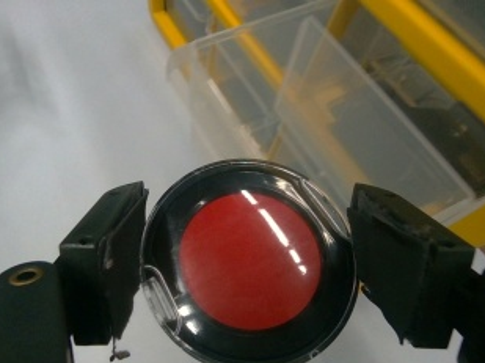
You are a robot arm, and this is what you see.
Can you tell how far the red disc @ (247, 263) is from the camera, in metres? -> 0.081
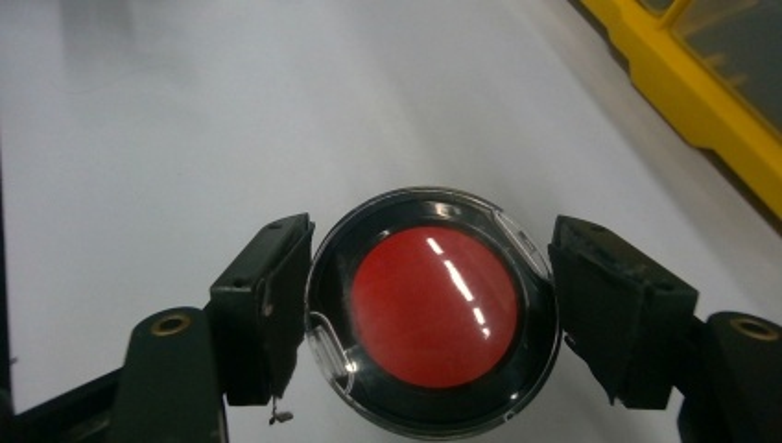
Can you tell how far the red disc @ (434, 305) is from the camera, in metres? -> 0.081
